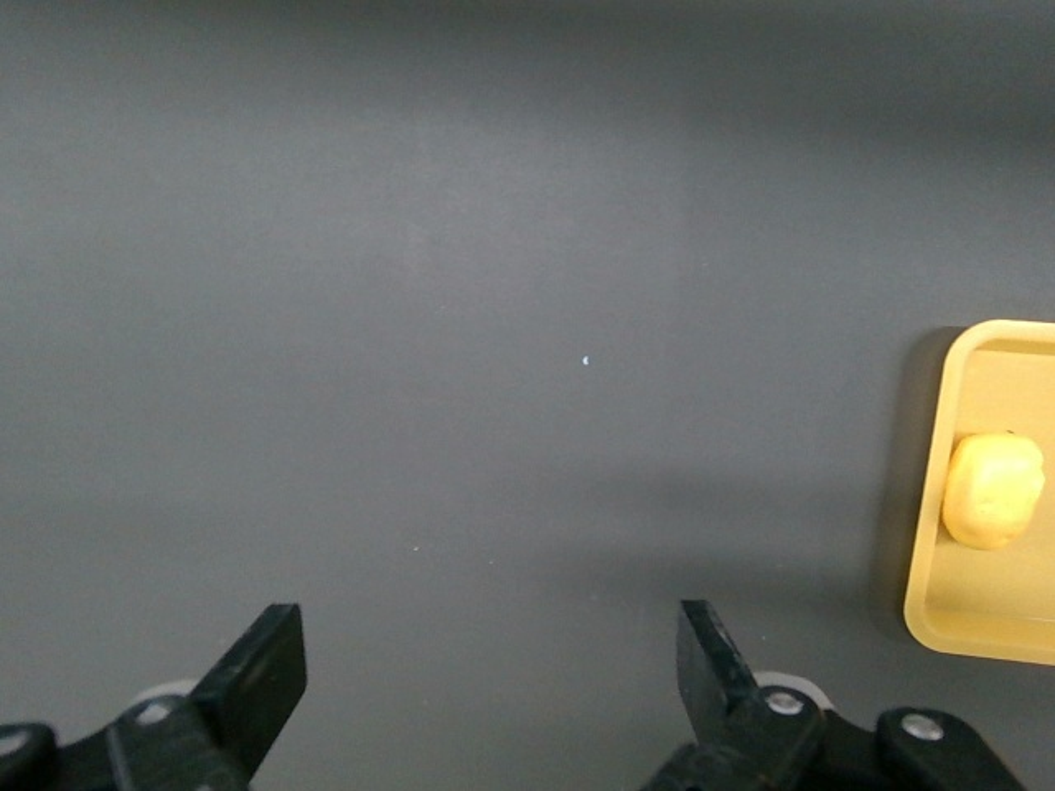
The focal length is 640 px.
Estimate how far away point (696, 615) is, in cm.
14.0
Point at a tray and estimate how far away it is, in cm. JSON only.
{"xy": [976, 602], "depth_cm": 51.6}
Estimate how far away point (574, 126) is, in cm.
50.0
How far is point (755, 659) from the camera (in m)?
0.544
